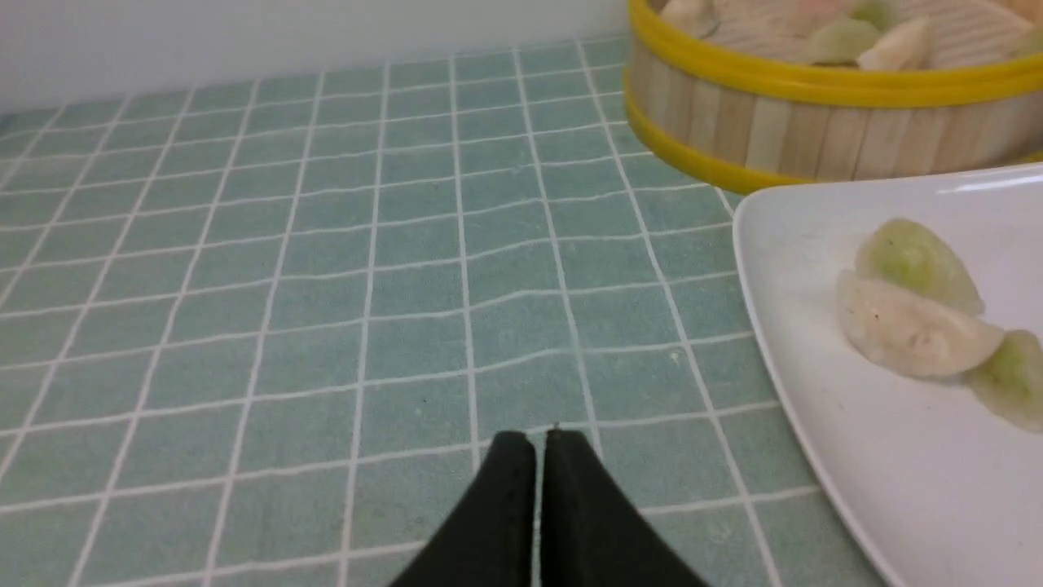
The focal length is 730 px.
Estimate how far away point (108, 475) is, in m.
0.28
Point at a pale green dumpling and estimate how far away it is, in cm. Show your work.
Location: (907, 258)
Opposite edges: (916, 293), (936, 236)
Size in pixels = √((936 − 916)² + (293 − 236)²) = 60 px
Physical size ≈ 2.5 cm
Depth = focal length × physical size ÷ size in pixels = 730 × 2.5 ÷ 60 = 30.4 cm
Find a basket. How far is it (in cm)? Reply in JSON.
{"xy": [759, 121], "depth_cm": 36.9}
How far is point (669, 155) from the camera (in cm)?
42.0
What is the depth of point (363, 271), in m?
0.36
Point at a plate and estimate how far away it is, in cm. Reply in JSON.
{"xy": [929, 470], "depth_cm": 26.1}
